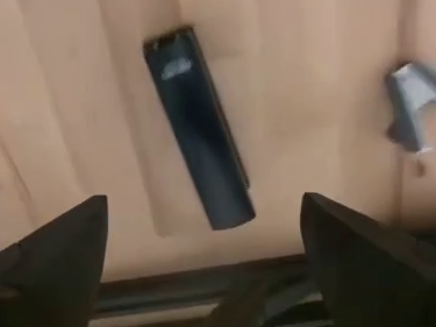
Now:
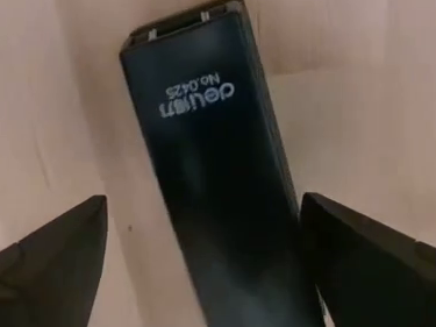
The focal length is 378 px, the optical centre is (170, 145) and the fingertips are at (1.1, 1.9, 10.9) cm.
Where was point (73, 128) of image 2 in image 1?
[111, 88]
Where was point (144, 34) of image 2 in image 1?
[152, 46]
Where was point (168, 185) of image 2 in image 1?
[169, 110]
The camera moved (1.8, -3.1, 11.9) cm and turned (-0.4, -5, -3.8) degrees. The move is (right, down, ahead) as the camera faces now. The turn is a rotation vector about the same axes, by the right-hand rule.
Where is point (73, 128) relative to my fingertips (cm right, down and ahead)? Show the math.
Same point in image 1: (111, 88)
Lens distortion: small
Corrected for the turn = (111, 88) rotated by (0.4, 5, 3.8) degrees = (148, 83)
Shift in x = 148 − 73 = 75 px
Pixels from centre = 148 − 170 = -22 px
Depth = (focal length × move right − pixels from centre × move ahead) ÷ shift = (378 × 1.8 − (-22) × 11.9) ÷ 75 = (680.4 − (-261.8)) ÷ 75 = 942.2 ÷ 75 = 12.6 cm
Right of the camera = (x − centre x) × depth ÷ focal length = (73 − 170) × 12.6 ÷ 378 = -3.2 cm
Down from the camera = (y − centre y) × depth ÷ focal length = (128 − 145) × 12.6 ÷ 378 = -0.6 cm
From the fingertips = (right, down, depth) − fingertips = (-3.2, -0.6, 12.6) − (1.1, 1.9, 10.9) = (-4.3, -2.5, 1.7) cm
Is that point where the fingertips would close? no
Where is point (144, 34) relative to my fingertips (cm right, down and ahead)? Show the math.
Same point in image 1: (152, 46)
Lens distortion: small
Corrected for the turn = (152, 46) rotated by (0.4, 5, 3.8) degrees = (192, 43)
Shift in x = 192 − 144 = 48 px
Pixels from centre = 192 − 170 = 22 px
Depth = (focal length × move right − pixels from centre × move ahead) ÷ shift = (378 × 1.8 − 22 × 11.9) ÷ 48 = (680.4 − 261.8) ÷ 48 = 418.6 ÷ 48 = 8.7 cm
Right of the camera = (x − centre x) × depth ÷ focal length = (144 − 170) × 8.7 ÷ 378 = -0.6 cm
Down from the camera = (y − centre y) × depth ÷ focal length = (34 − 145) × 8.7 ÷ 378 = -2.6 cm
From the fingertips = (right, down, depth) − fingertips = (-0.6, -2.6, 8.7) − (1.1, 1.9, 10.9) = (-1.7, -4.5, -2.2) cm
Is that point where the fingertips would close? no
